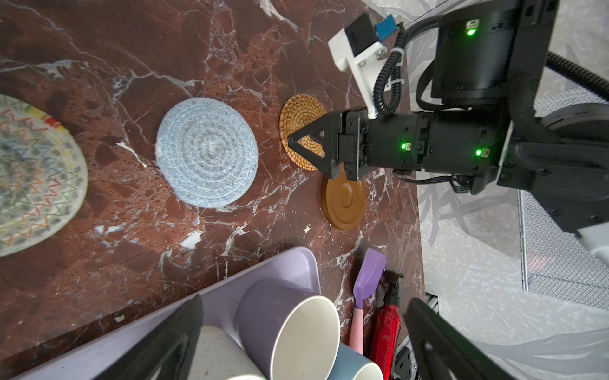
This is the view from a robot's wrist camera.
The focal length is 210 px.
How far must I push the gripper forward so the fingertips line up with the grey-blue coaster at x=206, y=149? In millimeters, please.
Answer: Estimated 158 mm.
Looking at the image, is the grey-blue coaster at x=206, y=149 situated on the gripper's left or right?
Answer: Looks like left.
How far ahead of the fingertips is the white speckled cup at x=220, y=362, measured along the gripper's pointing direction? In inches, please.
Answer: The white speckled cup at x=220, y=362: 1.0 in.
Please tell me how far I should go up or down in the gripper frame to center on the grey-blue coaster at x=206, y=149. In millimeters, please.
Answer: The gripper's vertical error to the grey-blue coaster at x=206, y=149, expressed in its own frame, is 22 mm up.
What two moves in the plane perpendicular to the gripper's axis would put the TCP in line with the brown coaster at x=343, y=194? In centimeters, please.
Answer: In the gripper's frame, pointing the fingers straight at the brown coaster at x=343, y=194 calls for a shift of 7.4 cm right and 8.6 cm down.
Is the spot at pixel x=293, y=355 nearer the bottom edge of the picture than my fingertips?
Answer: Yes.
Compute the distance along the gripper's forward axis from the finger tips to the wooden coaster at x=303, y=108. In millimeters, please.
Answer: The wooden coaster at x=303, y=108: 270 mm.
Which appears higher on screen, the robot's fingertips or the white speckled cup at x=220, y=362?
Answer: The robot's fingertips are higher in the image.
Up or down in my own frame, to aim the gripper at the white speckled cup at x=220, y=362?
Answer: For pointing at the white speckled cup at x=220, y=362, the required vertical shift in gripper coordinates is down.
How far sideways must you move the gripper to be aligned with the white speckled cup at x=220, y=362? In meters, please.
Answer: For the white speckled cup at x=220, y=362: 0.059 m left.
